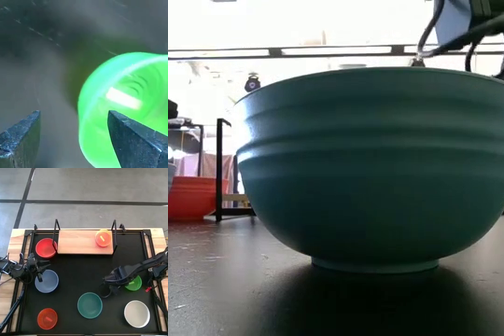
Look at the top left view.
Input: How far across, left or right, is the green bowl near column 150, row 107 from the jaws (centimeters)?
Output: right: 9.0 cm
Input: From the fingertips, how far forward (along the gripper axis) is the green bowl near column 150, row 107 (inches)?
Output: approx. 3.0 in
